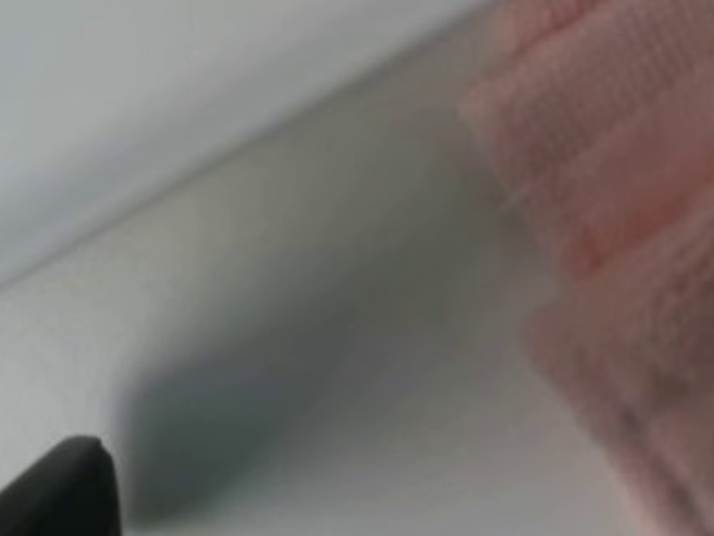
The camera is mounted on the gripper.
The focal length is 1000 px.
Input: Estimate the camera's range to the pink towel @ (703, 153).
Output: The depth is 4.5 inches.
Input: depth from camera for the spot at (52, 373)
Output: 4.9 inches from the camera.
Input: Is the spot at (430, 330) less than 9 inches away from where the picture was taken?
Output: yes
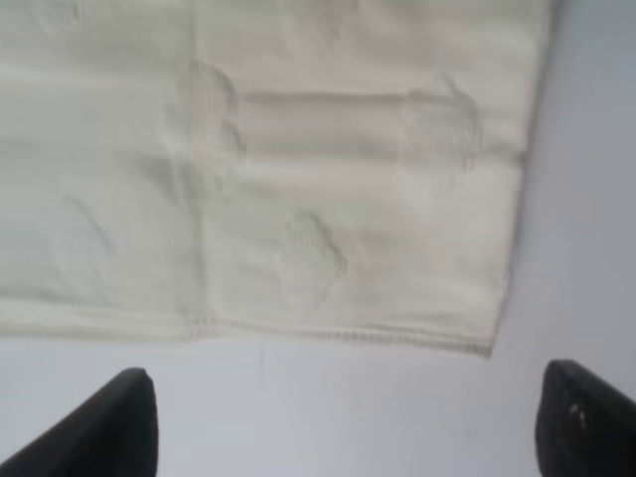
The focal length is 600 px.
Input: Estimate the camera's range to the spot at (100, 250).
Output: The depth is 9.9 inches.
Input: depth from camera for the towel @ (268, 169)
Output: 9.3 inches from the camera.
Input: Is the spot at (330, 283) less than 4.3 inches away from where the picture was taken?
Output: no
